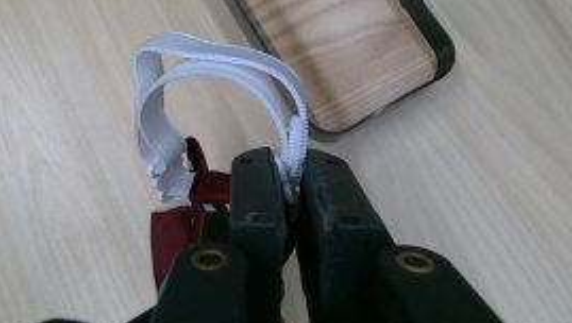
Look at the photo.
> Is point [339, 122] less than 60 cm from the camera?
yep
